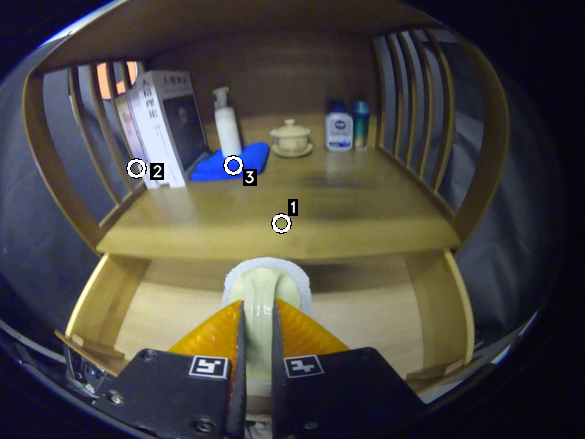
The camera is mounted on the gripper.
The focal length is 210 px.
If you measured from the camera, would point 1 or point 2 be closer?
point 1
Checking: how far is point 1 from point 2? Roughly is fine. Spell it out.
thirteen inches
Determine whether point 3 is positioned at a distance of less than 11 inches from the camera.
no
